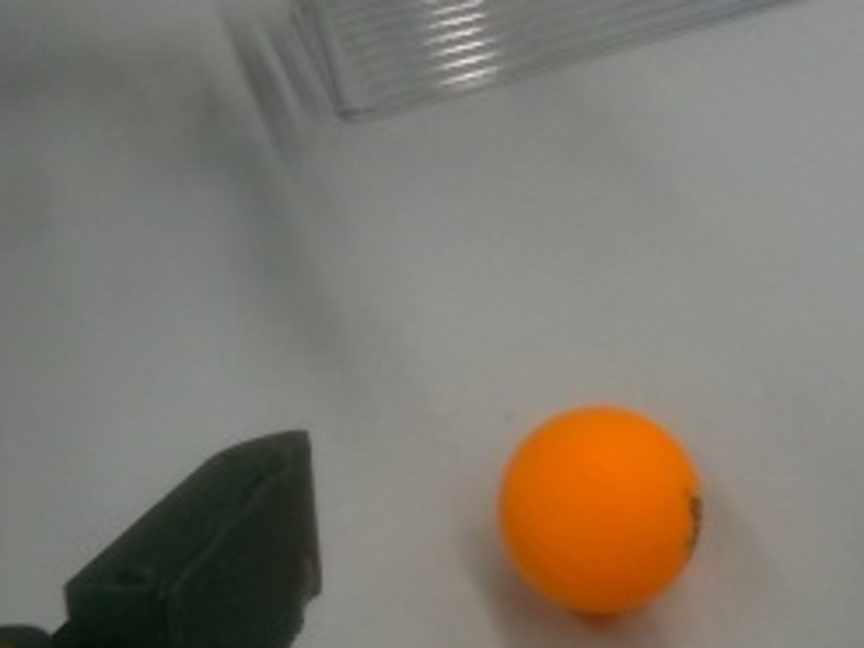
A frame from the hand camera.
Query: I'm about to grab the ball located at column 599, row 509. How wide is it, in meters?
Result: Approx. 0.038 meters
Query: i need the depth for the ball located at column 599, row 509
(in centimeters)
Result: Approx. 13.7 centimeters
